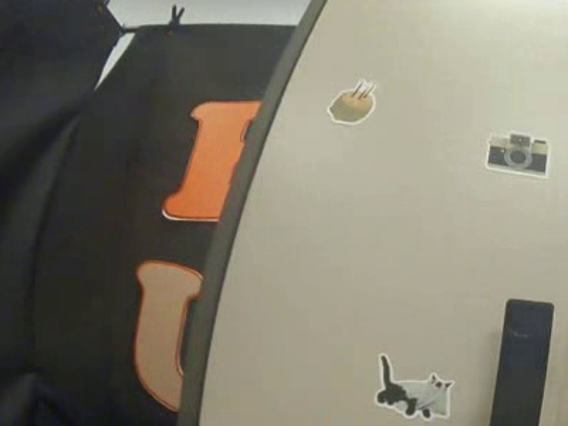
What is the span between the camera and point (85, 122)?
983mm

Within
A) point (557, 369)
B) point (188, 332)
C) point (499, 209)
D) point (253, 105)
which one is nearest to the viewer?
point (557, 369)

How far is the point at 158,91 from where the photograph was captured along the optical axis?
1035 mm

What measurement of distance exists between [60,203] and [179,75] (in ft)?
1.41

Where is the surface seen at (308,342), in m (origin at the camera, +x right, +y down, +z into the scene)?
(0.013, 0.098, 0.295)

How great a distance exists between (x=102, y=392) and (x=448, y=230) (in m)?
0.83

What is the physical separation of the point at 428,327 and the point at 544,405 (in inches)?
3.89

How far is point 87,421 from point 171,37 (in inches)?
40.38

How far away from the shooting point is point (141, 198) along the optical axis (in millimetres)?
936

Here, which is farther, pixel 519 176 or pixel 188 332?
pixel 188 332

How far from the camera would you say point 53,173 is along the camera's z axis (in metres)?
0.90

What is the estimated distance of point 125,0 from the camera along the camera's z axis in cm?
179.2

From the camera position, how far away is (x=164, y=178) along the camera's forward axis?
93.9 centimetres

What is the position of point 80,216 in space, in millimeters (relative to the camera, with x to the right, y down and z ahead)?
(-447, 5, 912)

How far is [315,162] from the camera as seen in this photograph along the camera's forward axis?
0.35 m

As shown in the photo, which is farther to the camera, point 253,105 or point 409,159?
point 253,105

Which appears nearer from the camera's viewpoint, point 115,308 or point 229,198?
point 229,198

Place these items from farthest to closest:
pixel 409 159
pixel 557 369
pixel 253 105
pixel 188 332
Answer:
pixel 253 105 > pixel 188 332 > pixel 409 159 > pixel 557 369

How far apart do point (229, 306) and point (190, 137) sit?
70.7 centimetres

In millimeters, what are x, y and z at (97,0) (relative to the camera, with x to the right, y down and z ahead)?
(-535, -592, 988)

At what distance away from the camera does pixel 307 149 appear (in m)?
0.35

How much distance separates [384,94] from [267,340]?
234mm

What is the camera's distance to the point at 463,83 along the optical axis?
34.0 cm
